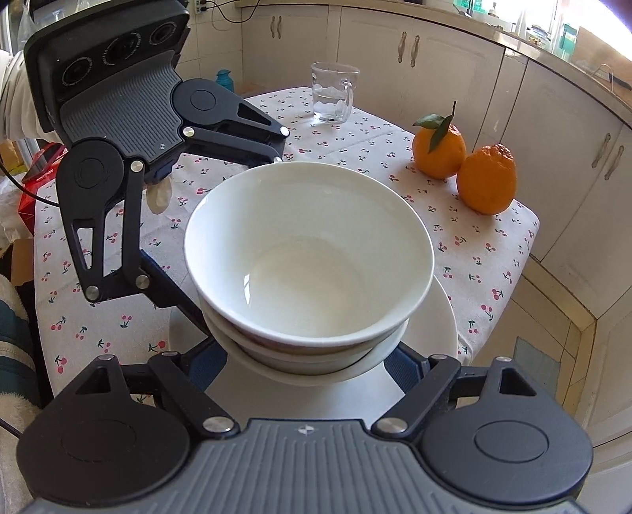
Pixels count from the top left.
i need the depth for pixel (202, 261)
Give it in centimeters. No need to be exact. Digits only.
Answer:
11
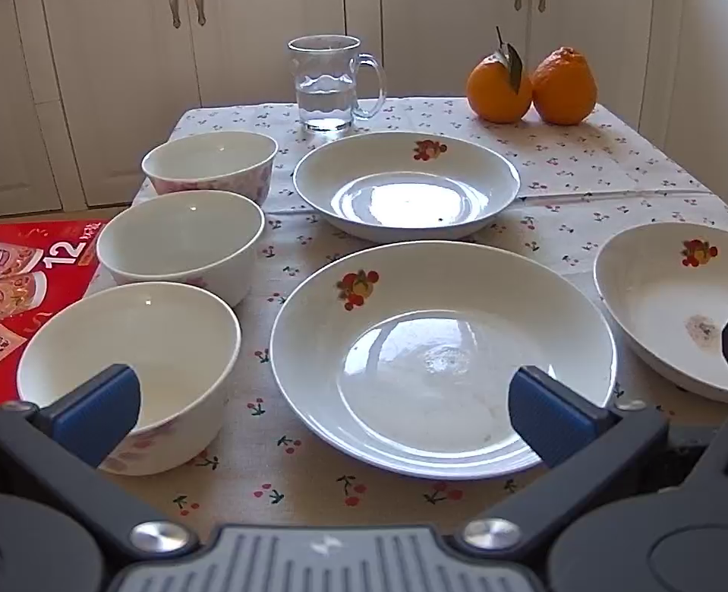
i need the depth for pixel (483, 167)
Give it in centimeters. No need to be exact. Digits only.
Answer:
48
